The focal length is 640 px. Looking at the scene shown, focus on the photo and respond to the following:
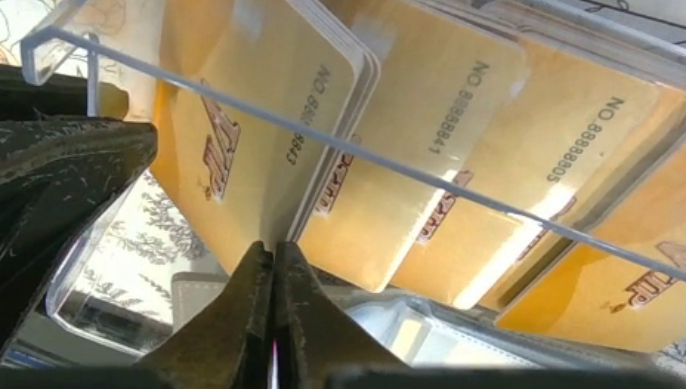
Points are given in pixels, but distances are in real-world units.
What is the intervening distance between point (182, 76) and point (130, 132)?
0.02 meters

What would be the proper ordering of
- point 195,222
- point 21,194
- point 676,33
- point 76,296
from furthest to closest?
1. point 76,296
2. point 195,222
3. point 676,33
4. point 21,194

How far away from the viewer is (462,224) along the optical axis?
158mm

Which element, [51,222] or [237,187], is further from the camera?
[237,187]

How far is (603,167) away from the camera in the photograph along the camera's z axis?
14.3 centimetres

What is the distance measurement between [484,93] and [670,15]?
0.133ft

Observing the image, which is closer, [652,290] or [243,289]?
[243,289]

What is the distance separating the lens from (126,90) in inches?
5.35

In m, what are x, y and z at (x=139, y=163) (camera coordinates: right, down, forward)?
(-0.046, -0.007, 0.139)

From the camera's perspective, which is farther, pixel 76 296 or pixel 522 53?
pixel 76 296

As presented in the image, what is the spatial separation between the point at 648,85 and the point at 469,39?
3.7 cm

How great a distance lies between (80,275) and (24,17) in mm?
128

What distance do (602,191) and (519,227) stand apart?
0.066 ft

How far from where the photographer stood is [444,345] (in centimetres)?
21.9

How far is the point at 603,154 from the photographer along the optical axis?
14.0 centimetres

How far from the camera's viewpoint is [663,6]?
0.433 ft

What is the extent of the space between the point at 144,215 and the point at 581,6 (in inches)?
6.05

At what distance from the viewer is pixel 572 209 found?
0.15 meters

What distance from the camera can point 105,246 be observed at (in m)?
0.24

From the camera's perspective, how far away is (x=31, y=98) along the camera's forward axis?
11.4 cm

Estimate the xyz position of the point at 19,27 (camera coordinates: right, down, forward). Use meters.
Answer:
(-0.090, -0.047, 0.168)

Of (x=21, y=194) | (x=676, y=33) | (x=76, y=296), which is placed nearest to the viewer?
(x=21, y=194)

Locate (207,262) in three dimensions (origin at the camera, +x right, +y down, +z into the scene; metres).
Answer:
(-0.051, 0.025, 0.235)
